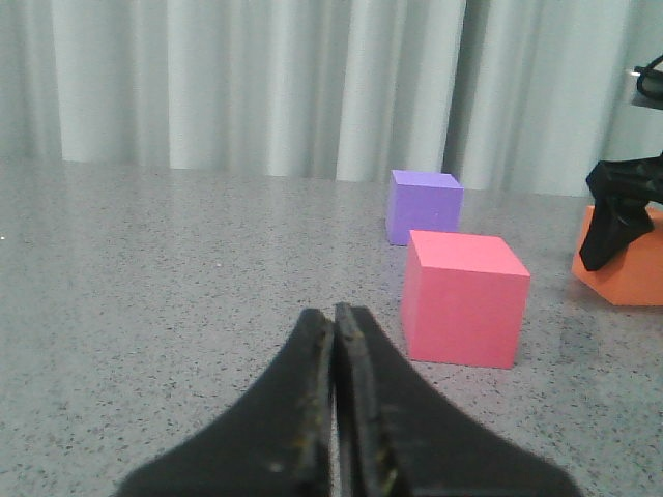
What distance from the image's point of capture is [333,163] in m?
0.729

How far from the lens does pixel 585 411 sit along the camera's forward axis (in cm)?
26.5

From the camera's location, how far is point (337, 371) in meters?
0.110

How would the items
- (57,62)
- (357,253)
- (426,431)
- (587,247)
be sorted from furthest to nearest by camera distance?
(57,62)
(357,253)
(587,247)
(426,431)

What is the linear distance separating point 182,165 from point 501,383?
53.9cm

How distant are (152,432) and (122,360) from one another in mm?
62

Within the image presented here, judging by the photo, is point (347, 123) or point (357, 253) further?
point (347, 123)

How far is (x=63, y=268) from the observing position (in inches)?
15.06

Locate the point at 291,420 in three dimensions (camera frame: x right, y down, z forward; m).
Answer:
(-0.006, 0.027, 0.069)

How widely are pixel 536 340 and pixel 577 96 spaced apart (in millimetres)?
471

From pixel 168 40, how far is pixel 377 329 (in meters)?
0.635

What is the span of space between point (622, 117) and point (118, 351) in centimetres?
72.0

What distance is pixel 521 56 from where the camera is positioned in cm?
68.1

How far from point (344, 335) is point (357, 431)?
0.026 metres

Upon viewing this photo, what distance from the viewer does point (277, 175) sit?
70.4cm

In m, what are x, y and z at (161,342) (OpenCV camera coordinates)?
(-0.100, 0.068, 0.298)

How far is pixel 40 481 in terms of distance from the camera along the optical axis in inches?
7.88

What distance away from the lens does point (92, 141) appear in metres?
0.690

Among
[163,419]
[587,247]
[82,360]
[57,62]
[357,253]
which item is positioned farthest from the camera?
[57,62]

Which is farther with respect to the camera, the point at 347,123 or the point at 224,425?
the point at 347,123

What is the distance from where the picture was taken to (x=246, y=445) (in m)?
0.062

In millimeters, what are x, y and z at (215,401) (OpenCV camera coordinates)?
(-58, 87, 252)
